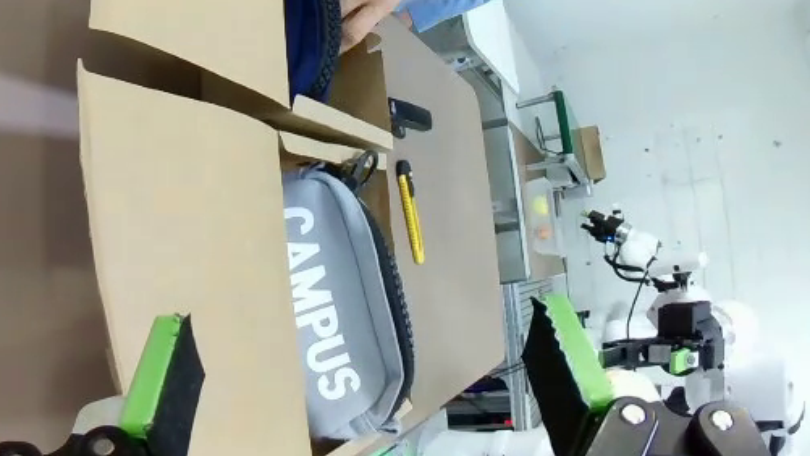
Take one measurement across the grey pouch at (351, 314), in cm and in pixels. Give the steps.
Real size ≈ 18.9 cm
Edges: (333, 170), (367, 433)
Apparent size = √((367 - 333)² + (433 - 170)²) = 265 px
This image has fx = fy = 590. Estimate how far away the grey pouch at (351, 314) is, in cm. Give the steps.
Depth = focal length · real size / apparent size = 590 · 18.9 / 265 = 42.1 cm
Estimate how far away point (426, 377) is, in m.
0.77
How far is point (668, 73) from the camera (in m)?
2.98
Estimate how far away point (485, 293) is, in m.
1.07
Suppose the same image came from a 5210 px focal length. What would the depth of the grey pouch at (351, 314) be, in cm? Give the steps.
Depth = focal length · real size / apparent size = 5210 · 18.9 / 265 = 371.6 cm
